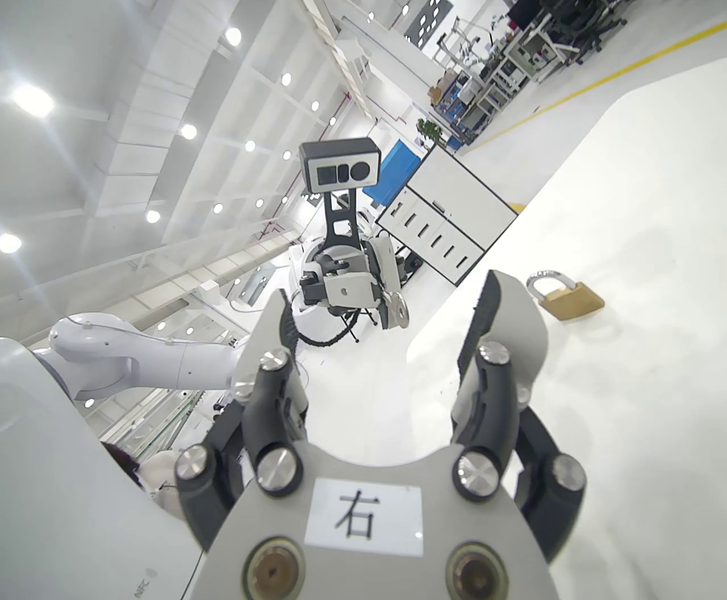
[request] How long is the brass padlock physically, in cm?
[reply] 6.4 centimetres.
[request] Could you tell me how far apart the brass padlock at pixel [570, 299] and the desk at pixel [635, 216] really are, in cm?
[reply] 11.6 centimetres.
